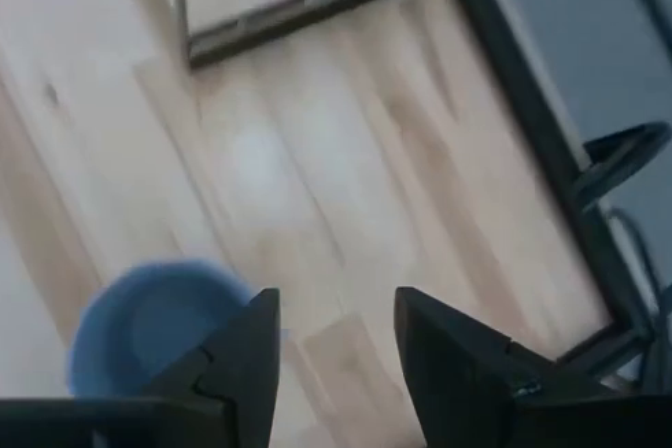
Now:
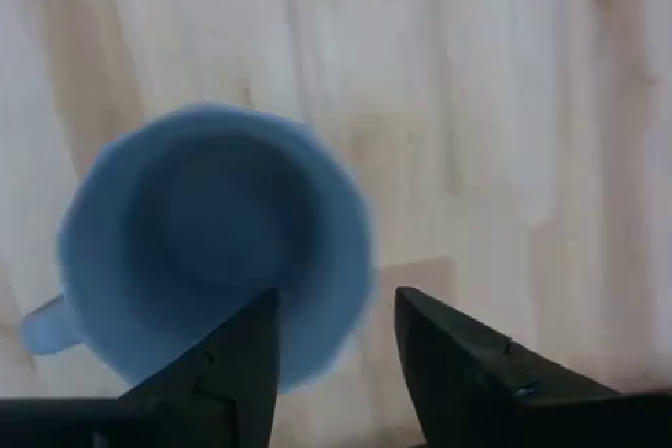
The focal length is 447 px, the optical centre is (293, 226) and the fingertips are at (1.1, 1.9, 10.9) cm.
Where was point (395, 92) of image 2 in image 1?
[280, 210]
